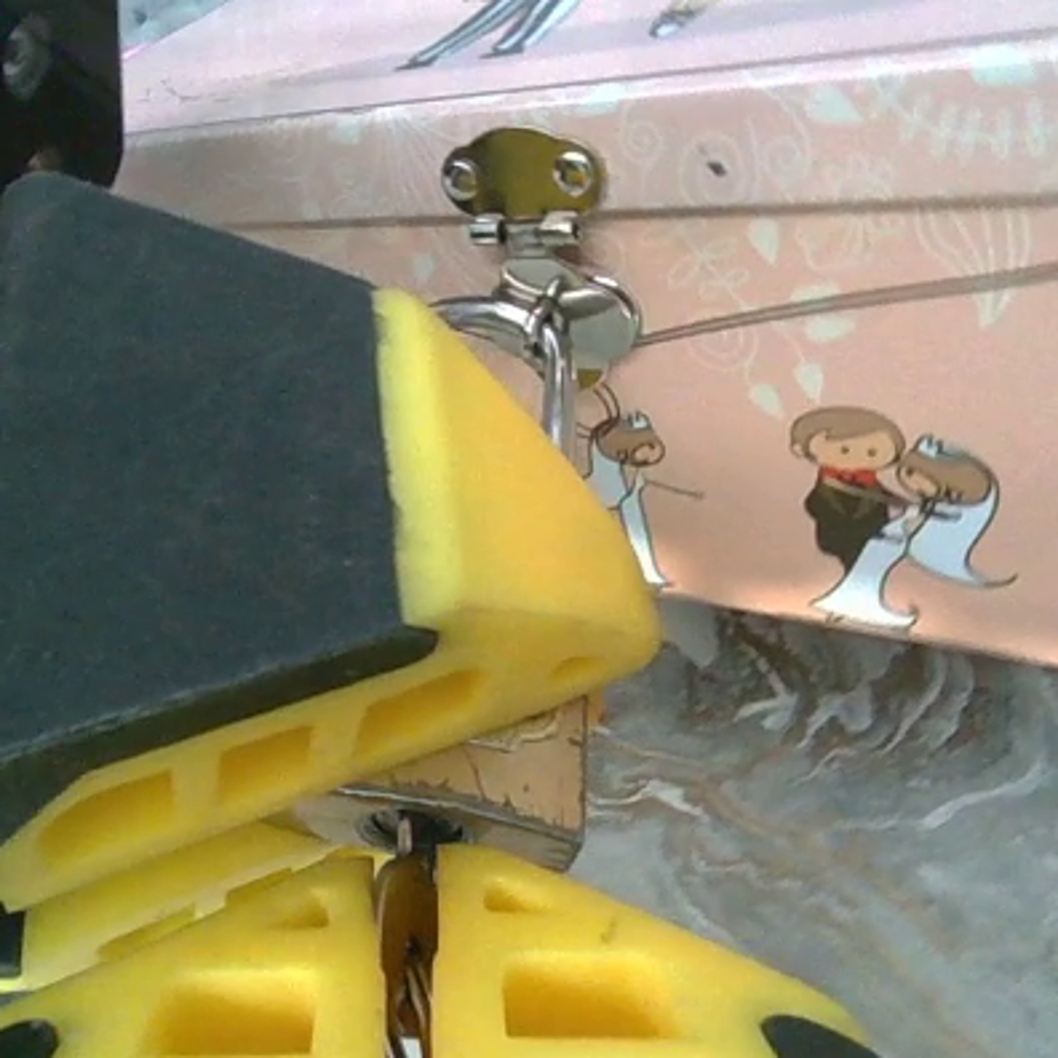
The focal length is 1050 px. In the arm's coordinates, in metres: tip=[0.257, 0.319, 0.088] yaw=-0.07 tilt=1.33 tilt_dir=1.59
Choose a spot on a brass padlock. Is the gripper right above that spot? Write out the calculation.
Brass padlock: pixel (503, 776)
Spot straight below the gripper: (410, 909)
Error right in the image ≈ 0.012 m
Error up in the image ≈ 0.007 m
Image right, in the arm's axes = (cos(yaw), sin(yaw)) = (cos(-0.07), sin(-0.07)) = (0.998, -0.070)
Image up, in the arm's axes = (-sin(yaw), cos(yaw)) = (0.070, 0.998)
Move = error right × image right + error up × image up = 0.012 × (0.998, -0.070) + 0.007 × (0.070, 0.998) = (0.012, 0.006) m
New position = tip + move = (0.257, 0.319) + (0.012, 0.006) = (0.269, 0.325) m
Distance to move = √(0.012² + 0.006²) = 0.013 m
Lined up (within 0.02 m)? 0.013 < 0.02, so yes
